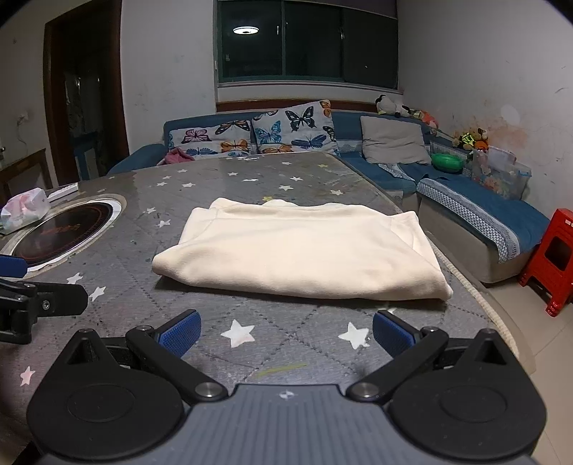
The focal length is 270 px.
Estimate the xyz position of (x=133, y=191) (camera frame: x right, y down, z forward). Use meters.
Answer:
(-0.322, -0.120, 0.485)

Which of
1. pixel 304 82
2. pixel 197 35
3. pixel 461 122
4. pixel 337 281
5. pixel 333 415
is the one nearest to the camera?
pixel 333 415

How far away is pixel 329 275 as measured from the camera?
21.8cm

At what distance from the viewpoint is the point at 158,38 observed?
140.8 centimetres

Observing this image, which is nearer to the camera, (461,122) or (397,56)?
(461,122)

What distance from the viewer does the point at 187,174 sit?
55.9 cm

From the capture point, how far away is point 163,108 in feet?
5.74

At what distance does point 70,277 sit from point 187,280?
175 mm

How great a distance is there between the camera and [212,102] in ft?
6.01

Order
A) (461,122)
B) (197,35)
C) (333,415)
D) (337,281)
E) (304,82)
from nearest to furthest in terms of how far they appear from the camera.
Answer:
1. (333,415)
2. (337,281)
3. (197,35)
4. (461,122)
5. (304,82)

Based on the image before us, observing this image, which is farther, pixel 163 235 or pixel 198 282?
pixel 163 235

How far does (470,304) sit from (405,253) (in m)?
0.09

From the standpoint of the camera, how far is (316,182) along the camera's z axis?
0.48 m

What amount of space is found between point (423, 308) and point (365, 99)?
278.8 centimetres

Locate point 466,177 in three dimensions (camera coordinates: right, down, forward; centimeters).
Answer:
(132.6, -51.8, 159.2)

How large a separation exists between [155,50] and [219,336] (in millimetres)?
2272

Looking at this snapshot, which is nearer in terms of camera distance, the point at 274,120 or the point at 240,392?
the point at 240,392

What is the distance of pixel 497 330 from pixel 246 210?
30.9 centimetres

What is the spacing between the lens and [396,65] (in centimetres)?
241.5

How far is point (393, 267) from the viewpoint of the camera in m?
0.22

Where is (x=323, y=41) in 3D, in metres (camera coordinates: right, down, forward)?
(0.395, -2.230, 2.212)

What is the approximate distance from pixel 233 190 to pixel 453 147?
2138 mm

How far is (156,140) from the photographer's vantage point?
1.86m
